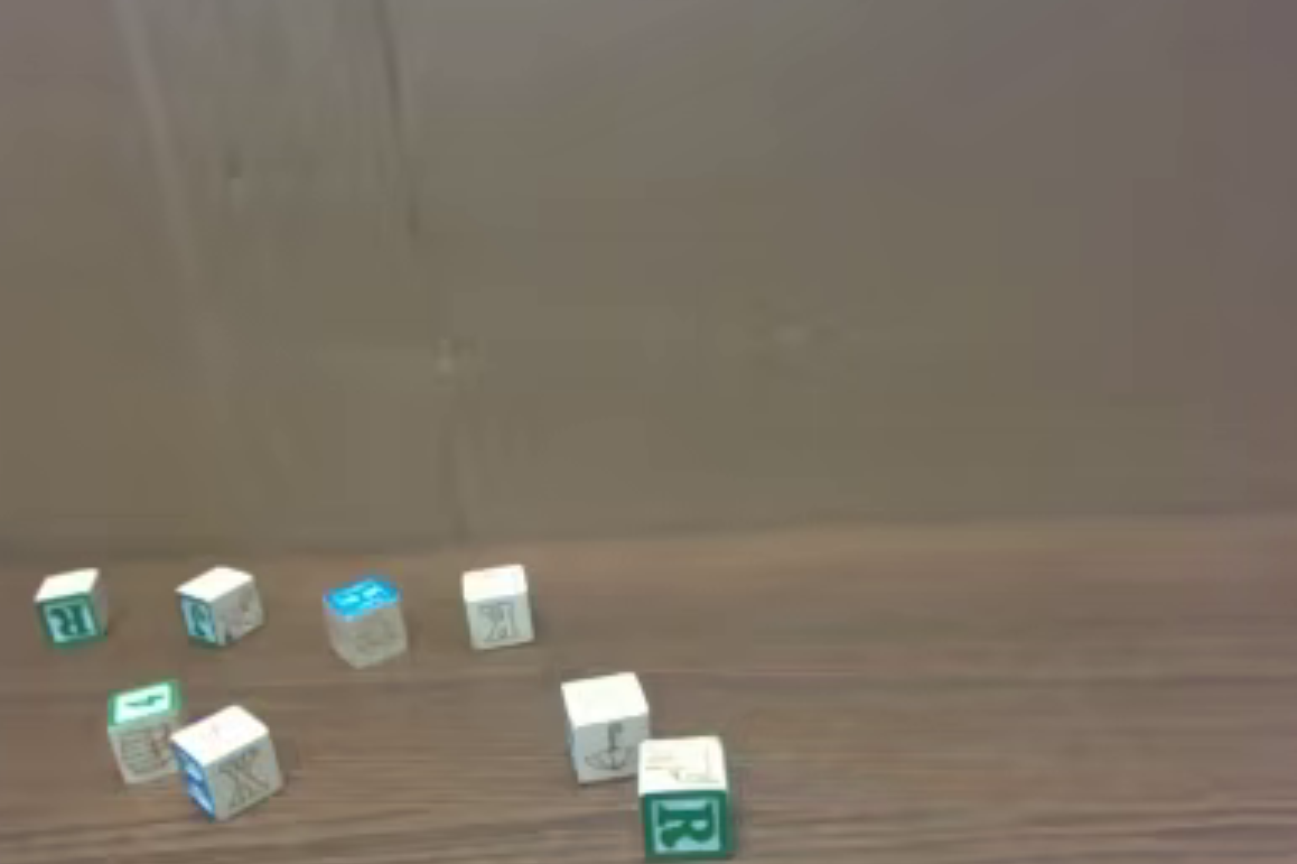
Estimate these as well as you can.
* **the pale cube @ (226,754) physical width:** 3.5 cm.
